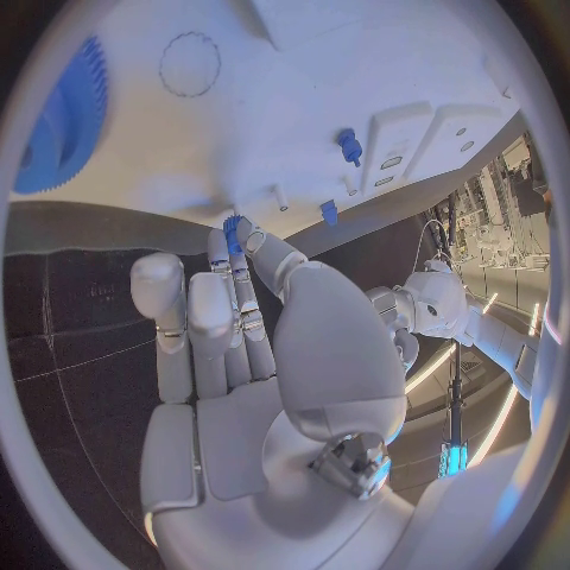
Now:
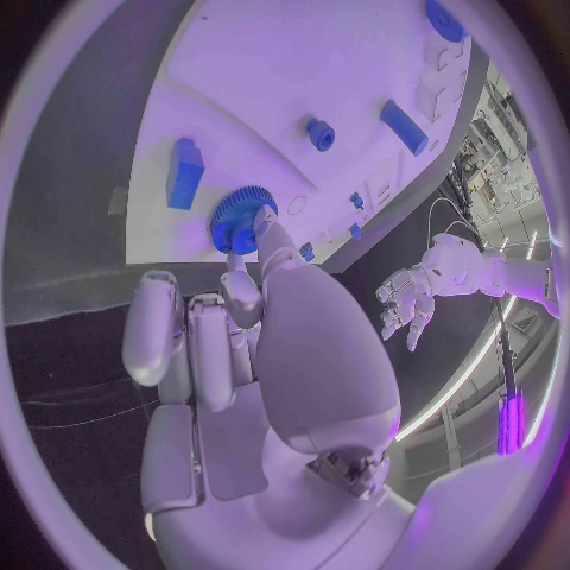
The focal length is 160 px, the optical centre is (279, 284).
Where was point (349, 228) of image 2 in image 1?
[322, 204]
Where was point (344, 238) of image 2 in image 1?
[312, 215]
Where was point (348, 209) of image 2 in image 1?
[330, 163]
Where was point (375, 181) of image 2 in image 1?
[392, 129]
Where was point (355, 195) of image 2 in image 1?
[351, 135]
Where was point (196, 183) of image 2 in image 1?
moved
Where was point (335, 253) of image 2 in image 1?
[295, 234]
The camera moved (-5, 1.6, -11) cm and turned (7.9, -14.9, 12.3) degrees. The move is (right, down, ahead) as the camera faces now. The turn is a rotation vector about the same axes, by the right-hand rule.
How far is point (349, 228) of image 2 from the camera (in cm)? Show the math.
Same point in image 1: (322, 204)
Lens distortion: too large to triangulate
Depth by eye ≈ 29.8 cm
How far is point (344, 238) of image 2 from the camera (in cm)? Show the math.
Same point in image 1: (312, 215)
Lens distortion: too large to triangulate
Depth by eye ≈ 33.3 cm
